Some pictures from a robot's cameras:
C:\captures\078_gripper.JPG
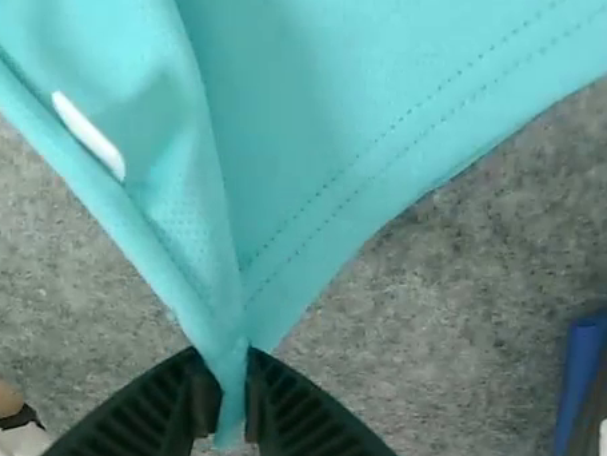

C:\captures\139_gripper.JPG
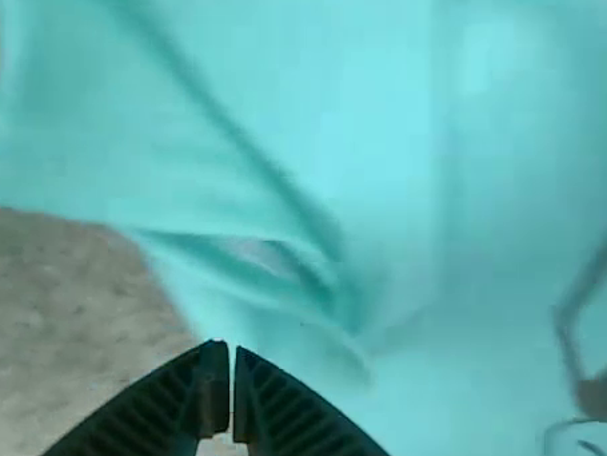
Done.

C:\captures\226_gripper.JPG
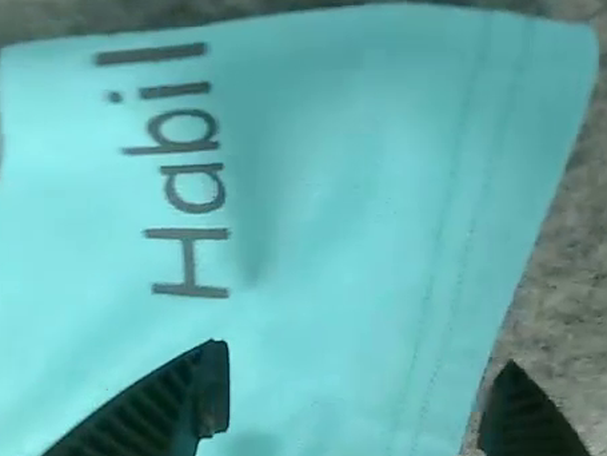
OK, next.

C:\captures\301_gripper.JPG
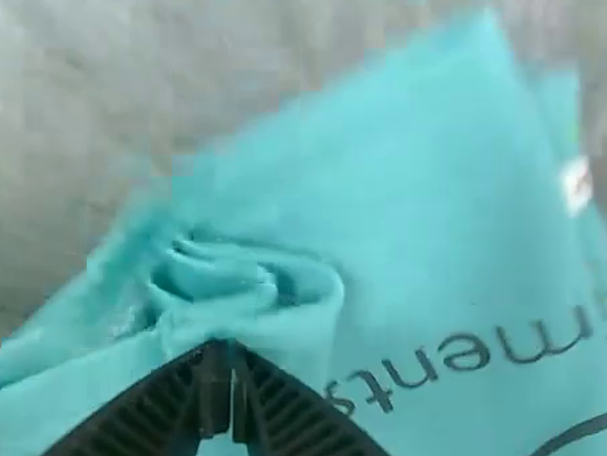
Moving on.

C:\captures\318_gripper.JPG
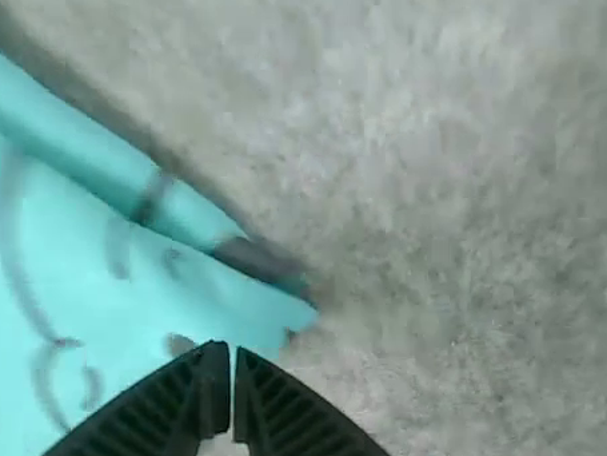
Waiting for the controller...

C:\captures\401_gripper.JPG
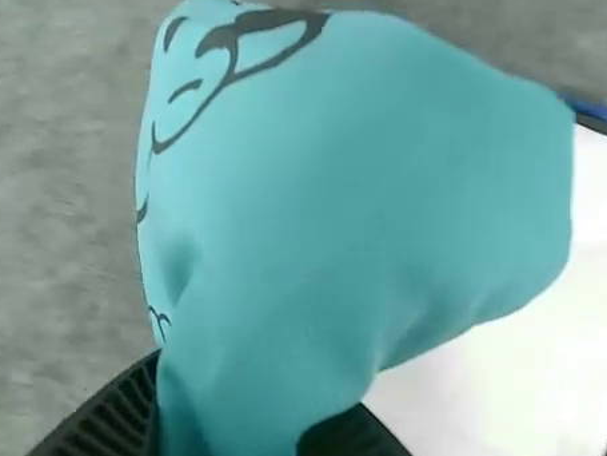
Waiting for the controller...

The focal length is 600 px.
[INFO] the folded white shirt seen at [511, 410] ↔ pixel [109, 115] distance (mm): 238
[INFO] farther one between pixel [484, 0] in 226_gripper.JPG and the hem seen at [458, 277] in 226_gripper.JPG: hem seen at [458, 277] in 226_gripper.JPG
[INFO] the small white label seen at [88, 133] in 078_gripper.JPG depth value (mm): 127
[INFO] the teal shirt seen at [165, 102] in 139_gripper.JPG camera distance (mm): 136
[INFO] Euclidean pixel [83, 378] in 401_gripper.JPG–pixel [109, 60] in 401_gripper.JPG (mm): 166
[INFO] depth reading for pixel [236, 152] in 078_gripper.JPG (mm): 143
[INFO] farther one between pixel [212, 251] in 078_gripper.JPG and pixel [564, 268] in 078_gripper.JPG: pixel [564, 268] in 078_gripper.JPG
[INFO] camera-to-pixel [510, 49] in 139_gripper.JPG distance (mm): 129
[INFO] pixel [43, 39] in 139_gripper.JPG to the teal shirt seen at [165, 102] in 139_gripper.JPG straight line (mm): 28
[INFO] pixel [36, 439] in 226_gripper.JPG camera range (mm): 159
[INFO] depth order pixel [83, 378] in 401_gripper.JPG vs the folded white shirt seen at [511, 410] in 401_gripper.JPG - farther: pixel [83, 378] in 401_gripper.JPG
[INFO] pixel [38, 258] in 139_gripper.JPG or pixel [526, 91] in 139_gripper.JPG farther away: pixel [38, 258] in 139_gripper.JPG
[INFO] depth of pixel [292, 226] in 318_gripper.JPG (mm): 153
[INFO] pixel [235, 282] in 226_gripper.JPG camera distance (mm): 136
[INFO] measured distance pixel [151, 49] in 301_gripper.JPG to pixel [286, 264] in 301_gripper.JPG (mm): 58
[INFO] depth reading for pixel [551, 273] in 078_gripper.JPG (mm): 165
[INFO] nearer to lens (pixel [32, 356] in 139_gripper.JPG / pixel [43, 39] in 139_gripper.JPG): pixel [43, 39] in 139_gripper.JPG
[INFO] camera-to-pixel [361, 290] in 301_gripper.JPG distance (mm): 142
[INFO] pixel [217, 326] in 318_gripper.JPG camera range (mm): 139
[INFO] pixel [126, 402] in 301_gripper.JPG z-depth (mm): 105
